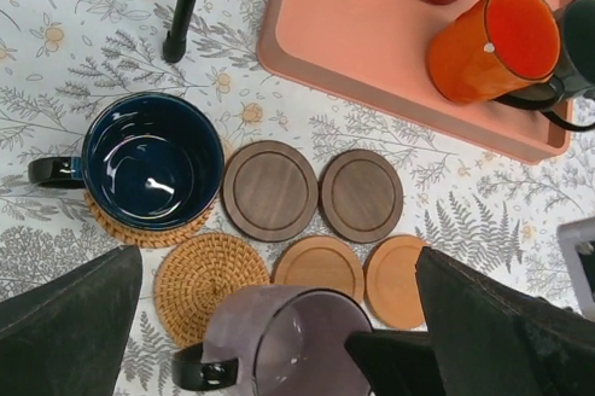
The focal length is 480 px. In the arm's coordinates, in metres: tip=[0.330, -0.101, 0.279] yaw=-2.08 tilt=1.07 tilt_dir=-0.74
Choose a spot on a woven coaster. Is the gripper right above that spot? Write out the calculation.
Woven coaster: pixel (214, 263)
Where the gripper would land: (163, 265)
Offset right in the picture ≈ 0.042 m
Offset up in the picture ≈ 0.001 m
Picture right, in the arm's axes = (cos(yaw), sin(yaw)) = (cos(-2.08), sin(-2.08)) = (-0.487, -0.873)
Picture up, in the arm's axes = (-sin(yaw), cos(yaw)) = (0.873, -0.487)
Move = offset right × picture right + offset up × picture up = 0.042 × (-0.487, -0.873) + 0.001 × (0.873, -0.487) = (-0.020, -0.037) m
Target = tip + move = (0.330, -0.101) + (-0.020, -0.037) = (0.310, -0.138) m
Length of the move = √((-0.020)² + (-0.037)²) = 0.042 m
Lined up (within 0.02 m)? 0.042 ≥ 0.02, so no
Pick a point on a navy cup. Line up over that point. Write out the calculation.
Navy cup: pixel (150, 167)
Where the gripper would land: (163, 265)
Offset right in the picture ≈ -0.015 m
Offset up in the picture ≈ 0.076 m
Picture right, in the arm's axes = (cos(yaw), sin(yaw)) = (cos(-2.08), sin(-2.08)) = (-0.487, -0.873)
Picture up, in the arm's axes = (-sin(yaw), cos(yaw)) = (0.873, -0.487)
Move = offset right × picture right + offset up × picture up = -0.015 × (-0.487, -0.873) + 0.076 × (0.873, -0.487) = (0.074, -0.024) m
Target = tip + move = (0.330, -0.101) + (0.074, -0.024) = (0.404, -0.125) m
Length of the move = √(0.074² + (-0.024)²) = 0.078 m
Already lined up (within 0.02 m)? 0.078 ≥ 0.02, so no
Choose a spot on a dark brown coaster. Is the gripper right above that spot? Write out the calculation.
Dark brown coaster: pixel (270, 180)
Where the gripper would land: (163, 265)
Offset right in the picture ≈ 0.090 m
Offset up in the picture ≈ 0.075 m
Picture right, in the arm's axes = (cos(yaw), sin(yaw)) = (cos(-2.08), sin(-2.08)) = (-0.487, -0.873)
Picture up, in the arm's axes = (-sin(yaw), cos(yaw)) = (0.873, -0.487)
Move = offset right × picture right + offset up × picture up = 0.090 × (-0.487, -0.873) + 0.075 × (0.873, -0.487) = (0.022, -0.115) m
Target = tip + move = (0.330, -0.101) + (0.022, -0.115) = (0.352, -0.216) m
Length of the move = √(0.022² + (-0.115)²) = 0.117 m
Lined up (within 0.02 m)? 0.117 ≥ 0.02, so no
